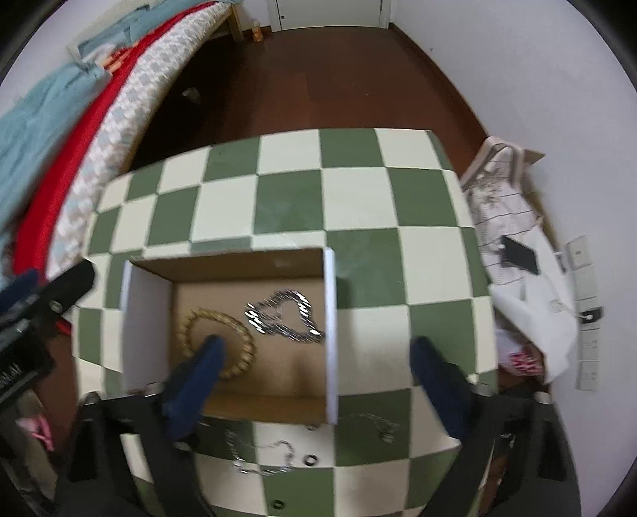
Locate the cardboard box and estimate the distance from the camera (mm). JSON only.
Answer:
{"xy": [331, 338], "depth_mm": 150}

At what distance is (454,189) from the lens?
0.253 metres

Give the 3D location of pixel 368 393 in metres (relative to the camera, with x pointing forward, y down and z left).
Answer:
(0.203, 0.114, -0.048)

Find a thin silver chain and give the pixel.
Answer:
[263, 457]

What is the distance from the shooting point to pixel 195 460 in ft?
0.610

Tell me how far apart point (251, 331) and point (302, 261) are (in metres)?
0.088

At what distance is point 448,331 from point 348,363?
104 mm

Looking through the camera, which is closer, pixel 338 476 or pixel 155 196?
pixel 338 476

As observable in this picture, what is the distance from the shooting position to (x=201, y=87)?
3.348 ft

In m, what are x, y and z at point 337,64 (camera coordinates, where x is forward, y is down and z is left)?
(1.001, -1.143, -0.115)

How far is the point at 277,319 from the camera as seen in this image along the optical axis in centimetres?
22.3

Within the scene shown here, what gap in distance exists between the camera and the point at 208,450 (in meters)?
0.190

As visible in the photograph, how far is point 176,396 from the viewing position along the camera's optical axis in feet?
0.213

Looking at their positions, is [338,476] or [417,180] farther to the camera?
[417,180]

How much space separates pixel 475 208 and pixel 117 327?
75.2 cm

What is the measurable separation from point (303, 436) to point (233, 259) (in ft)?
0.570

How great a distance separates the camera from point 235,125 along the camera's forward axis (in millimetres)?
886

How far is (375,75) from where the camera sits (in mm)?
960

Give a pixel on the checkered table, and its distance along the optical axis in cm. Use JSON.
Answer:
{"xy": [287, 207], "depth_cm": 25.6}

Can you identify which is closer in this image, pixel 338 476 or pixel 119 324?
pixel 338 476
